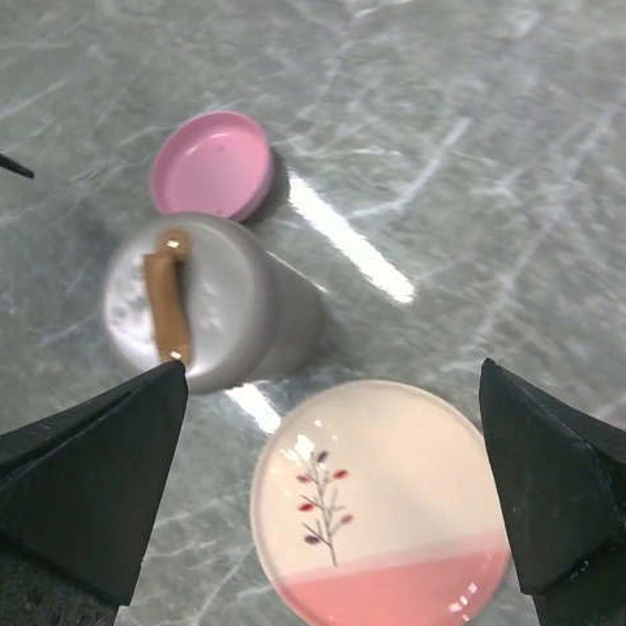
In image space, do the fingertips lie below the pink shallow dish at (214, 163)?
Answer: yes
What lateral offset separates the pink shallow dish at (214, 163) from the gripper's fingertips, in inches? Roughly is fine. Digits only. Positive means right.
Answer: -5
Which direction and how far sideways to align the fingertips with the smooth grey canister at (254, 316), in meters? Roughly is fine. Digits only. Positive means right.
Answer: -0.05
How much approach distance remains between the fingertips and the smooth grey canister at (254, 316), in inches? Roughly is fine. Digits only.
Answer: 4
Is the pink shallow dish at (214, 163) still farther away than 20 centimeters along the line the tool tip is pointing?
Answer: yes
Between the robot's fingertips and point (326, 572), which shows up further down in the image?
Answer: point (326, 572)
